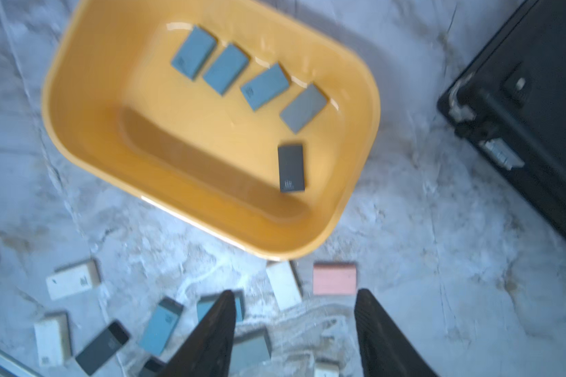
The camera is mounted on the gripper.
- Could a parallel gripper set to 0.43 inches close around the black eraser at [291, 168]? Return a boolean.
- false
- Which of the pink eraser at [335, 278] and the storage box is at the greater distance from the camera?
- the pink eraser
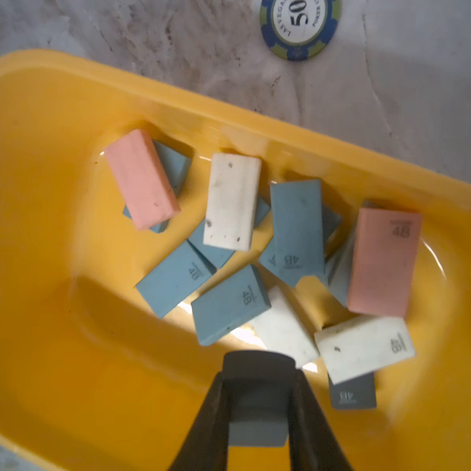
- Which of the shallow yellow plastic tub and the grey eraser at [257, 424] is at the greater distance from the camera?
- the shallow yellow plastic tub
